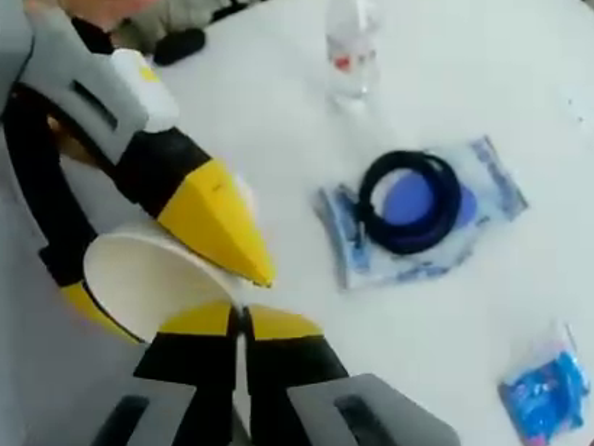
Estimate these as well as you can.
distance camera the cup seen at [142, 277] The depth is 10.7cm.
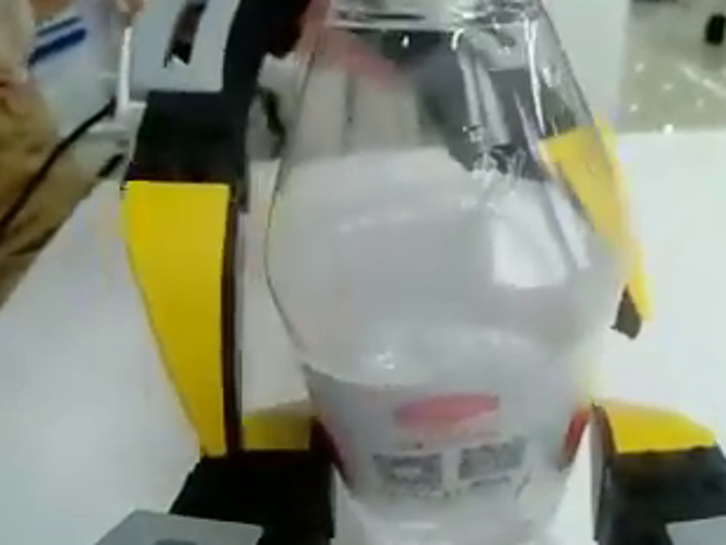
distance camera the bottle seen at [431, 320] The depth is 6.4cm.
